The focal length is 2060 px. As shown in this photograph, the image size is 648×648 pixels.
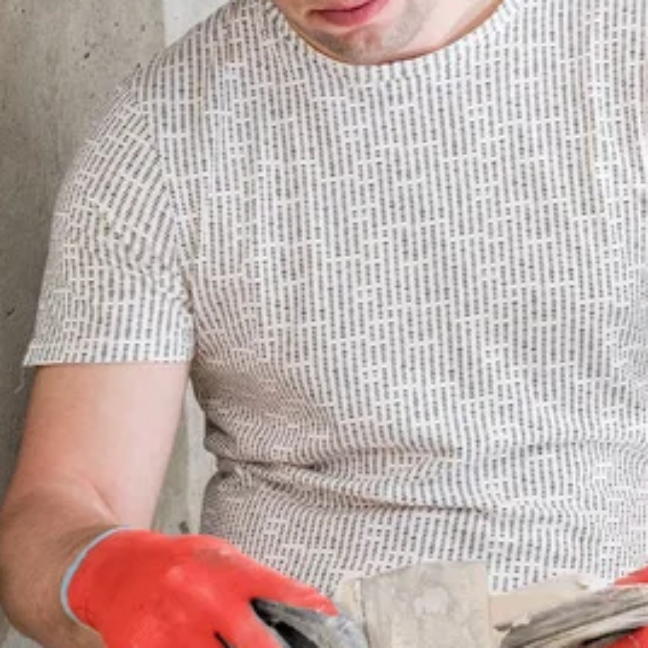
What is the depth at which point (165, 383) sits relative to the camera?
6.50ft

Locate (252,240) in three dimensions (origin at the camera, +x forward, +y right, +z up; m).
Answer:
(1.96, -0.07, 0.08)

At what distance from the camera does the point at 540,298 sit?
6.31ft

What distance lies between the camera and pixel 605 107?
1930mm

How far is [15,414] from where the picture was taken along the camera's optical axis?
2089 millimetres

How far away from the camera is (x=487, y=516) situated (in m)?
1.91

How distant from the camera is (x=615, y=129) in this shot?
1.93 m

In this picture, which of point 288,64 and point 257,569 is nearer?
point 257,569

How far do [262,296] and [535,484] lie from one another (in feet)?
1.02

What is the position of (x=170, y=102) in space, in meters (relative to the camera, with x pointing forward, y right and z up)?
(2.01, -0.15, 0.22)

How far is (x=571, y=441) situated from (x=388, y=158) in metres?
0.32

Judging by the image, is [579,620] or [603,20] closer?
[579,620]

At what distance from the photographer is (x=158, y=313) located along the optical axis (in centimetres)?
196

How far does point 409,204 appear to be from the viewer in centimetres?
194

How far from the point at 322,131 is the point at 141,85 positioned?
202 mm

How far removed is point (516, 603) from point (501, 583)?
11.8 inches

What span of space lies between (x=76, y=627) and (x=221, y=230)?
40 cm

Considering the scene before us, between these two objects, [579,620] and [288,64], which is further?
[288,64]

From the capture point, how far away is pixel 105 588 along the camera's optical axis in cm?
170

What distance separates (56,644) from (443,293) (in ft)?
1.58

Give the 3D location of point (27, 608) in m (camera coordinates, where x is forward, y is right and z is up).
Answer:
(1.89, -0.27, -0.26)
